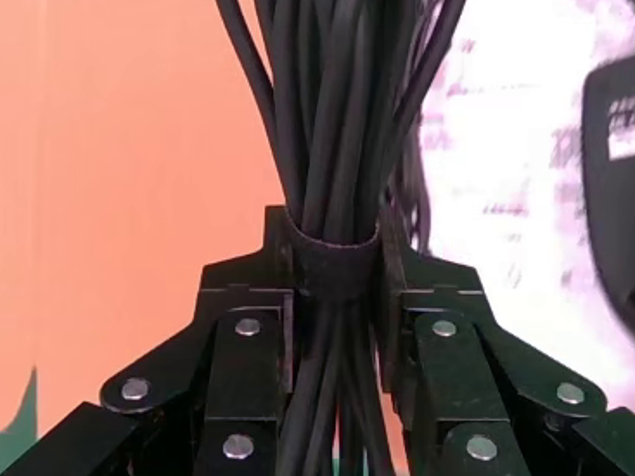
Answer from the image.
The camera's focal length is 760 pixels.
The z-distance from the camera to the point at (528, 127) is 287 mm.
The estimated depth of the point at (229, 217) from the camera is 349 mm.
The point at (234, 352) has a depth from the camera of 116 mm.
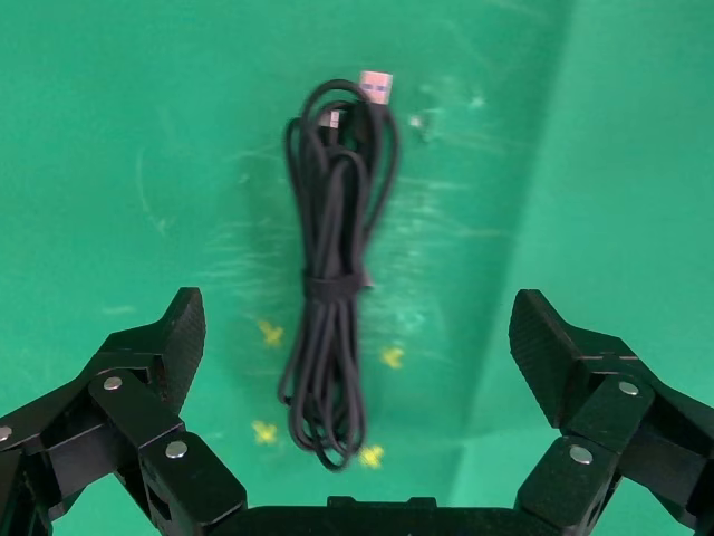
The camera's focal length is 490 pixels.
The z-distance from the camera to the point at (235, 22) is 229 mm.
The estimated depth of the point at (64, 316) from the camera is 266 mm.
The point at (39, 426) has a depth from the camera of 90 mm.
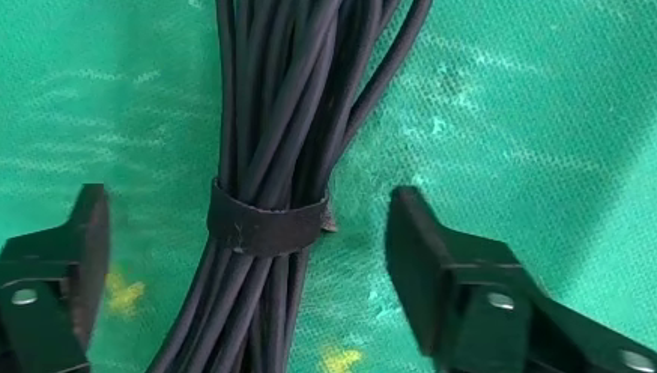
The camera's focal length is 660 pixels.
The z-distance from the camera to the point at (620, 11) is 186 mm.
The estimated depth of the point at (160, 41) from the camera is 166 mm.
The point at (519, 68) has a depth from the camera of 186 mm.
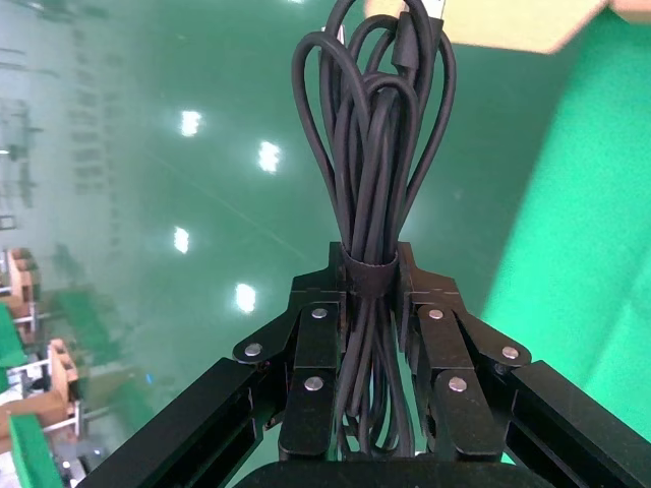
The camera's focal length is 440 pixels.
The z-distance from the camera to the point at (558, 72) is 385 mm.
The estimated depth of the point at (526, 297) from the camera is 437 mm.
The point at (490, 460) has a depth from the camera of 77 mm.
